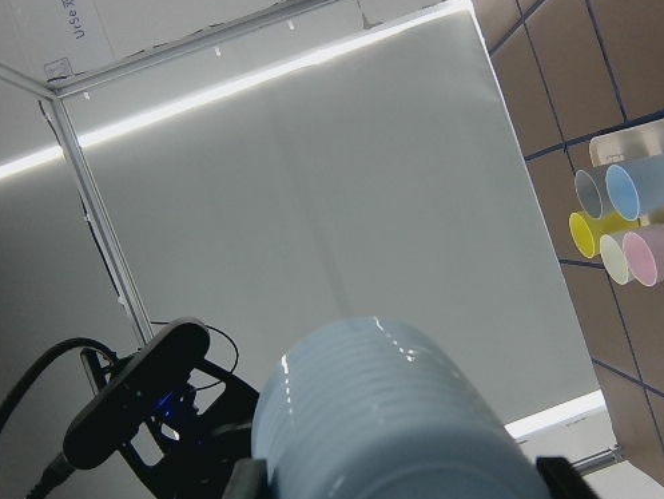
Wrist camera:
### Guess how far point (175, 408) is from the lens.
Looks like 1.1 ft.

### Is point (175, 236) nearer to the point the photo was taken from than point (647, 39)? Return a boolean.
false

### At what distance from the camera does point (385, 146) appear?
Roughly 8.1 ft from the viewpoint.

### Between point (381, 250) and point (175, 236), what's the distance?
The distance is about 2.8 ft.

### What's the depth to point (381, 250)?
Estimated at 8.3 ft.

